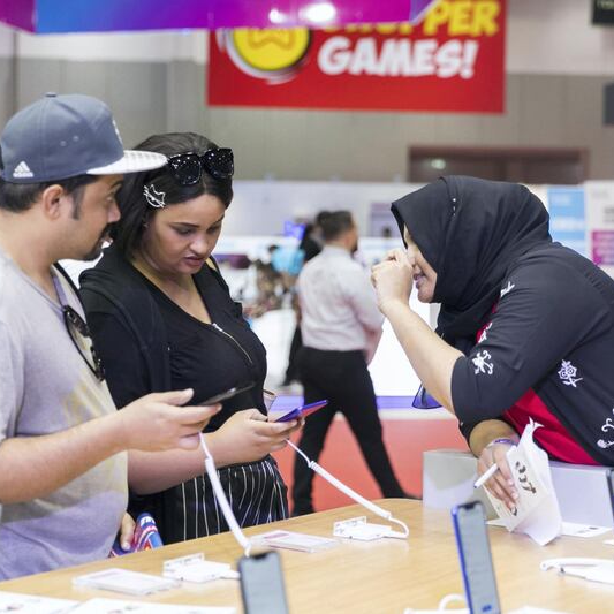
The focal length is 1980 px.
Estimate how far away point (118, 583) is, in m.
2.932
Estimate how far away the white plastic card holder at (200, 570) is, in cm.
302.0
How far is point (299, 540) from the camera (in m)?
3.242
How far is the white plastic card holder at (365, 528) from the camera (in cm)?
332.1
